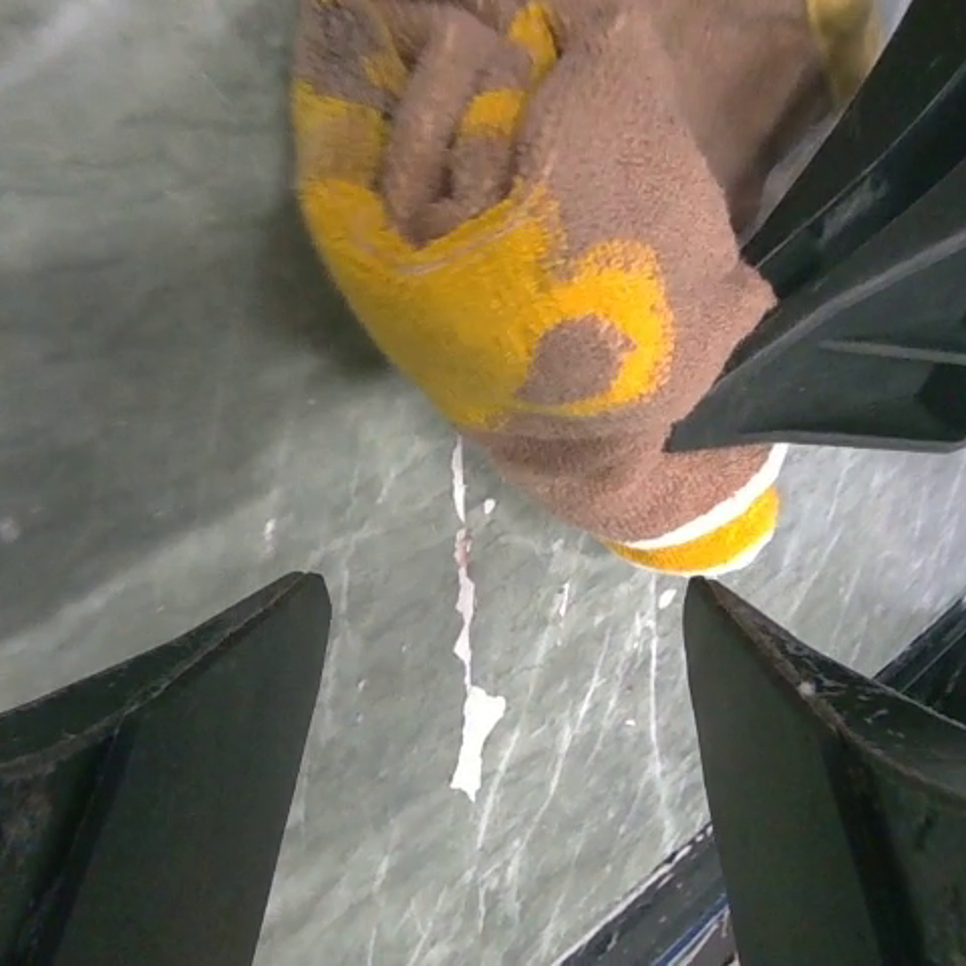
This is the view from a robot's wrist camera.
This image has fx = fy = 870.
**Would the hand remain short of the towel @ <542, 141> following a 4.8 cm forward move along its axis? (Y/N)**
N

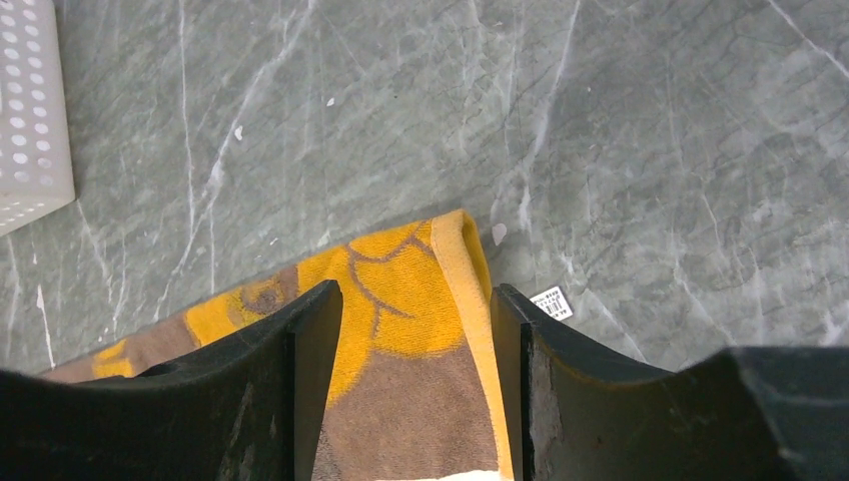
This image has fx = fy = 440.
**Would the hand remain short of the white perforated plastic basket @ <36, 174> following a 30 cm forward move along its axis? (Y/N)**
N

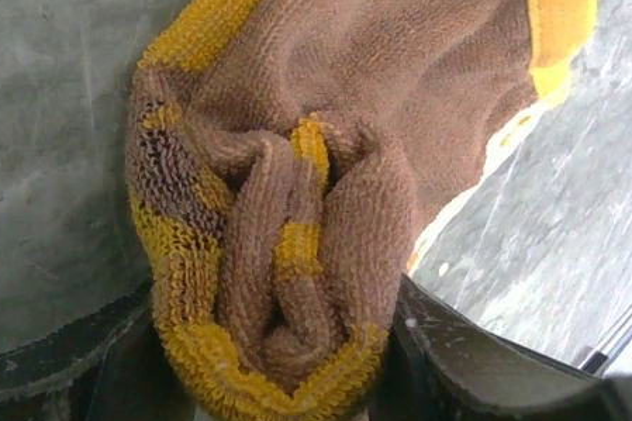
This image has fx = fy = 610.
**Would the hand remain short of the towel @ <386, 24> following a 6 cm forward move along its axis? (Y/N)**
N

